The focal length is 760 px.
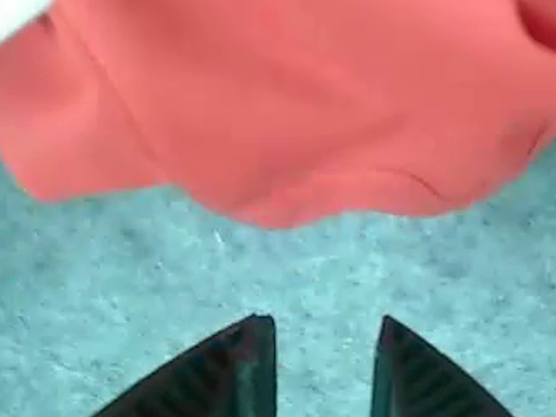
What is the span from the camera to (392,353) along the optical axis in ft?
0.403

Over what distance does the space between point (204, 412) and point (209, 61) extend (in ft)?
0.243

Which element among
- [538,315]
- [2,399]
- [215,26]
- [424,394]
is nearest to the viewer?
[424,394]

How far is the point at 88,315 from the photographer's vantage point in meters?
0.207

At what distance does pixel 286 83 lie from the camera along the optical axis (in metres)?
0.154

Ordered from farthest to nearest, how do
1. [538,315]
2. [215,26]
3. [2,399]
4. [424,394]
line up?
1. [2,399]
2. [538,315]
3. [215,26]
4. [424,394]

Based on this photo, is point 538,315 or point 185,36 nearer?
point 185,36

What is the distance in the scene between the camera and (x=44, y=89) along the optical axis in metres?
0.156

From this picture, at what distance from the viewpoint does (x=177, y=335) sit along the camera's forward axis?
0.207 meters

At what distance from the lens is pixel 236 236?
0.186 m

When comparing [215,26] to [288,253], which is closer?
[215,26]

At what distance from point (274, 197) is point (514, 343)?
0.075 meters

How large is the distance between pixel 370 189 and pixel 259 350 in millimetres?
57

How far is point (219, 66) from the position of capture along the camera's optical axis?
153 mm

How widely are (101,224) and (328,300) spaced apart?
2.35 inches

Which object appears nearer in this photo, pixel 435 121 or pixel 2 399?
pixel 435 121

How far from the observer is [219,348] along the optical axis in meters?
0.122

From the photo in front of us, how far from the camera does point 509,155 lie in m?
0.159

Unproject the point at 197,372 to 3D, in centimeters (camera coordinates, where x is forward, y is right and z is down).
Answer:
(11.6, -1.2, 2.5)

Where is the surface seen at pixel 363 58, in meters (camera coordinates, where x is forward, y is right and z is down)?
(0.150, 0.017, -0.030)

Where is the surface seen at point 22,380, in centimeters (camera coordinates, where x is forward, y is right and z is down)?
(22.6, -7.4, 5.0)

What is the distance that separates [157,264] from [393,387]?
95 mm
